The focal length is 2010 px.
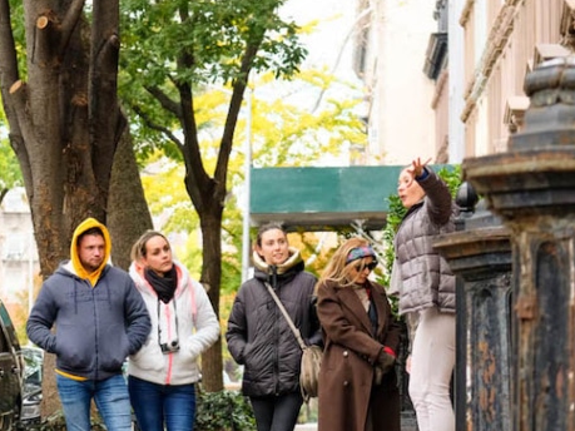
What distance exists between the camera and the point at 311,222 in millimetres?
48409

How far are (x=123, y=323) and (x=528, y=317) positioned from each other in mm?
7610

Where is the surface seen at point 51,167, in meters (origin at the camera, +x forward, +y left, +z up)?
(17.92, 2.10, 0.43)

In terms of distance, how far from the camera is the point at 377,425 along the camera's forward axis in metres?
12.3

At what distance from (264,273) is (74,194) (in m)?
5.74

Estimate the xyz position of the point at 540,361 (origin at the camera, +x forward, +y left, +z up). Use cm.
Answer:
(499, -63, -36)

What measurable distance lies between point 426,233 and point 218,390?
18403 millimetres

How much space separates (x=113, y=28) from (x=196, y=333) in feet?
22.3

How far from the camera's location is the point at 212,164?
54.6m

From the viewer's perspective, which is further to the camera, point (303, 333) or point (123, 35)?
point (123, 35)

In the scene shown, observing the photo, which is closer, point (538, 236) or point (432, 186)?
point (538, 236)

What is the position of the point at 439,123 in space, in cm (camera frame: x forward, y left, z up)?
(7695, -578, 351)

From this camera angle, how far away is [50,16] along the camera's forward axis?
17.3 metres

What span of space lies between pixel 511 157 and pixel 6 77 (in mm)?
13734

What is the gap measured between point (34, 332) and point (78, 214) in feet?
20.2

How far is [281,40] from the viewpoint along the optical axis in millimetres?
28922

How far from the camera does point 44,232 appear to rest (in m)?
17.8

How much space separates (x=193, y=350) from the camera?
12.7 m

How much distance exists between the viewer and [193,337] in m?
12.8

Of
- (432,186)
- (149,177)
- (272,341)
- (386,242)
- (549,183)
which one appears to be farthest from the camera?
(149,177)

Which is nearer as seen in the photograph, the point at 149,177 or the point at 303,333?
the point at 303,333

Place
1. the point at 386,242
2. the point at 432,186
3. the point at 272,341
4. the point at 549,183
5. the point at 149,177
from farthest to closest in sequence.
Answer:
the point at 149,177 → the point at 386,242 → the point at 272,341 → the point at 432,186 → the point at 549,183

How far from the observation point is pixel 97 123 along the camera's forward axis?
1862 cm
